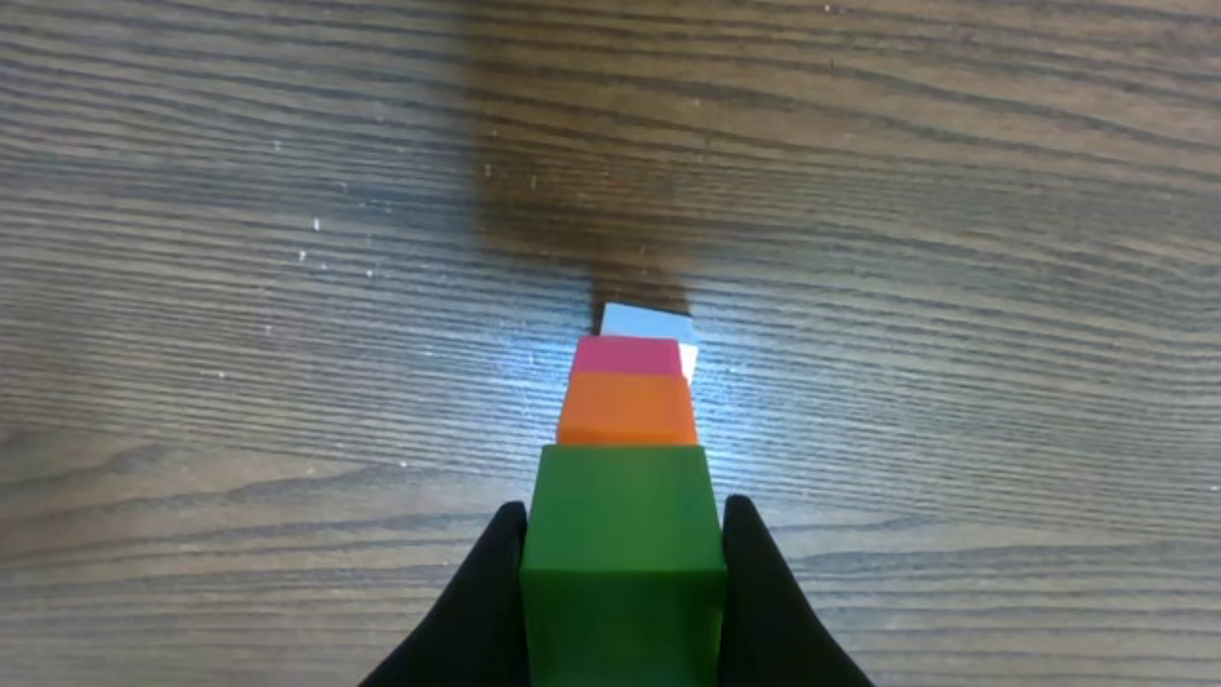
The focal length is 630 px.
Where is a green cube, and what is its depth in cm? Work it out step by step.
Position in the image: (624, 560)
Edge pixels: (521, 566), (724, 566)
Size in the image = 724 - 521 = 203 px
True size ≈ 2.6 cm
Depth = focal length * true size / size in the image = 630 * 2.6 / 203 = 8.1 cm
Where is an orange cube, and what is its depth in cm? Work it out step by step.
Position in the image: (624, 409)
Edge pixels: (563, 408), (691, 408)
Size in the image = 691 - 563 = 128 px
True size ≈ 2.4 cm
Depth = focal length * true size / size in the image = 630 * 2.4 / 128 = 11.8 cm
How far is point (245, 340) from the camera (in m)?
0.20
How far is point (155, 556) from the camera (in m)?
0.23
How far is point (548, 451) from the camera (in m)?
0.10
